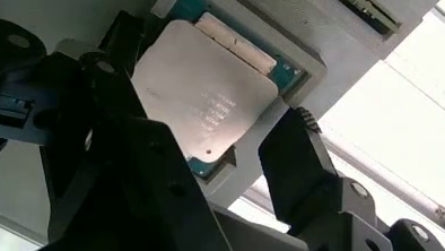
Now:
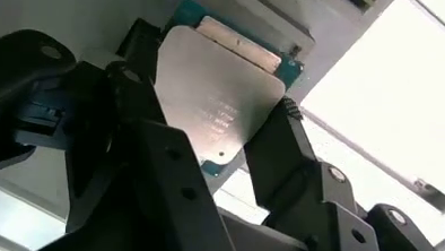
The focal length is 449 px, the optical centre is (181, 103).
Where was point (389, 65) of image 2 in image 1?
[407, 92]
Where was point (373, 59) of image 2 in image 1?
[389, 86]
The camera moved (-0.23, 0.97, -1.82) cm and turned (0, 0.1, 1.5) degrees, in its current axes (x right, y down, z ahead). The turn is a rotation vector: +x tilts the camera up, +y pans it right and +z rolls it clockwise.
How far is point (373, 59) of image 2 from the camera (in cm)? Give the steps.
Same point in image 1: (389, 86)
Lens distortion: small
Corrected for the turn = (389, 86) rotated by (0, -0.1, -1.5) degrees = (388, 81)
Parallax in y = 81 - 59 = 22 px
Pixels from centre = 81 - 103 = -22 px
Depth = (focal length * move down - pixels from centre * move ahead) / parallax = (449 * 0.97 - (-22) * (-1.82)) / 22 = (435.53 - 40.04) / 22 = 395.49 / 22 = 18.0 cm
